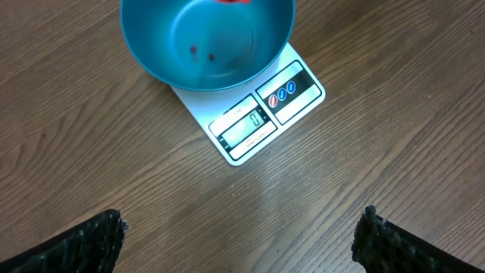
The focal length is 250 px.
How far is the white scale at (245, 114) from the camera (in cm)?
31.5
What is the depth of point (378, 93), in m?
0.326
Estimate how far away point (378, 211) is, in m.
0.307
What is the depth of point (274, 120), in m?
0.306
